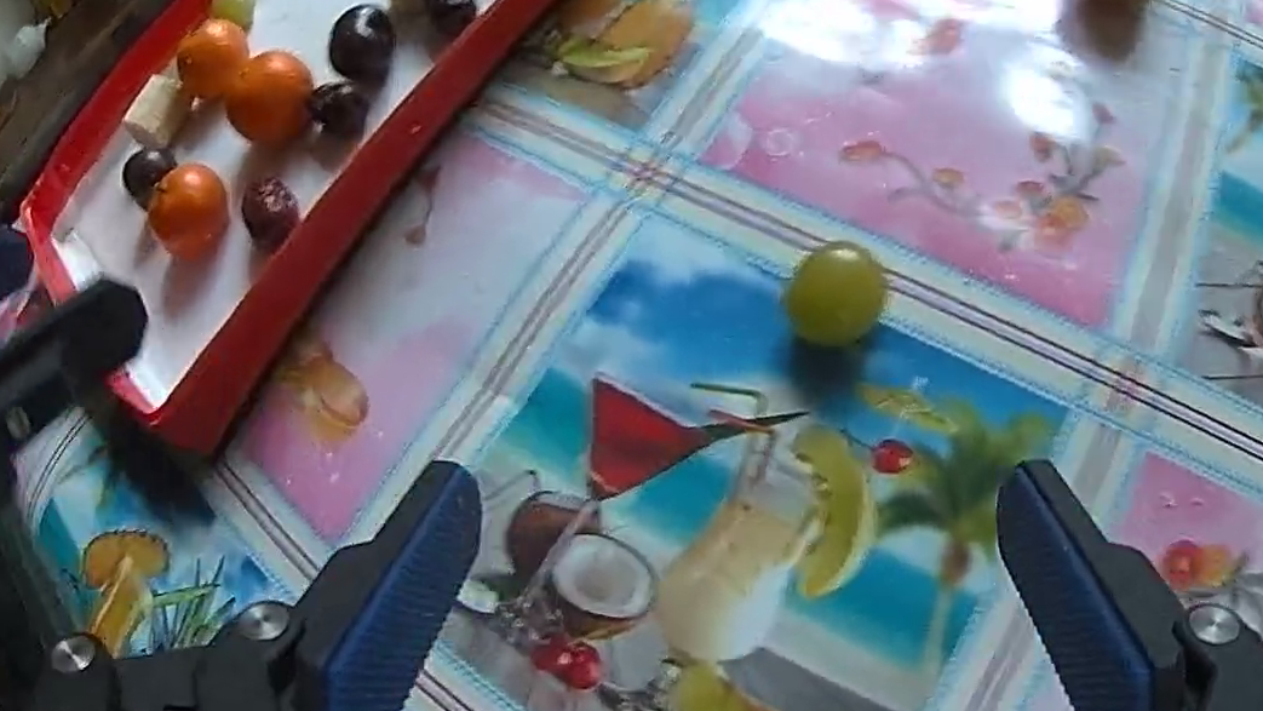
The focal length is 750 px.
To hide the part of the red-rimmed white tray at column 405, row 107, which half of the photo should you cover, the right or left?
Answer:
Left
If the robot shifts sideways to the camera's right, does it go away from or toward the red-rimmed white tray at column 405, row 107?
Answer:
Away from
